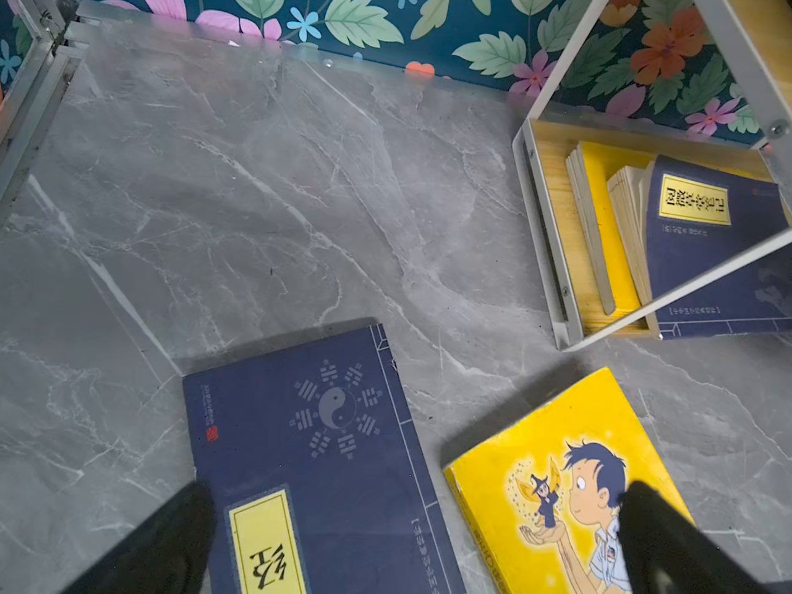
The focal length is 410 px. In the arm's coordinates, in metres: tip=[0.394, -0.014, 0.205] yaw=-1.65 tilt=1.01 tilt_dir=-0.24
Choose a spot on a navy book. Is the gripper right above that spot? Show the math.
Navy book: pixel (329, 560)
Going straight down, the gripper lands at: (342, 522)
Offset right in the image ≈ -0.006 m
Offset up in the image ≈ -0.018 m
Image right, in the arm's axes = (cos(yaw), sin(yaw)) = (cos(-1.65), sin(-1.65)) = (-0.079, -0.997)
Image up, in the arm's axes = (-sin(yaw), cos(yaw)) = (0.997, -0.079)
Move = offset right × image right + offset up × image up = -0.006 × (-0.079, -0.997) + (-0.018) × (0.997, -0.079) = (-0.017, 0.007) m
Goal = tip + move = (0.394, -0.014) + (-0.017, 0.007) = (0.377, -0.007) m
Length of the move = √((-0.017)² + 0.007²) = 0.018 m
Lined up (within 0.02 m)? 0.018 < 0.02, so yes
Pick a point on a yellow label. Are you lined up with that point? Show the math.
Yellow label: pixel (272, 583)
Going straight down, the gripper lands at: (342, 522)
Offset right in the image ≈ -0.034 m
Offset up in the image ≈ -0.026 m
Image right, in the arm's axes = (cos(yaw), sin(yaw)) = (cos(-1.65), sin(-1.65)) = (-0.079, -0.997)
Image up, in the arm's axes = (-sin(yaw), cos(yaw)) = (0.997, -0.079)
Move = offset right × image right + offset up × image up = -0.034 × (-0.079, -0.997) + (-0.026) × (0.997, -0.079) = (-0.023, 0.036) m
Goal = tip + move = (0.394, -0.014) + (-0.023, 0.036) = (0.371, 0.022) m
Length of the move = √((-0.023)² + 0.036²) = 0.043 m
Lined up (within 0.02 m)? 0.043 ≥ 0.02, so no
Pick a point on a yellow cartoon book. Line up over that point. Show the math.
Yellow cartoon book: pixel (540, 483)
Going straight down, the gripper lands at: (342, 522)
Offset right in the image ≈ 0.131 m
Offset up in the image ≈ 0.020 m
Image right, in the arm's axes = (cos(yaw), sin(yaw)) = (cos(-1.65), sin(-1.65)) = (-0.079, -0.997)
Image up, in the arm's axes = (-sin(yaw), cos(yaw)) = (0.997, -0.079)
Move = offset right × image right + offset up × image up = 0.131 × (-0.079, -0.997) + 0.020 × (0.997, -0.079) = (0.010, -0.132) m
Goal = tip + move = (0.394, -0.014) + (0.010, -0.132) = (0.404, -0.146) m
Length of the move = √(0.010² + (-0.132)²) = 0.132 m
Lined up before the move (within 0.02 m)? 0.132 ≥ 0.02, so no
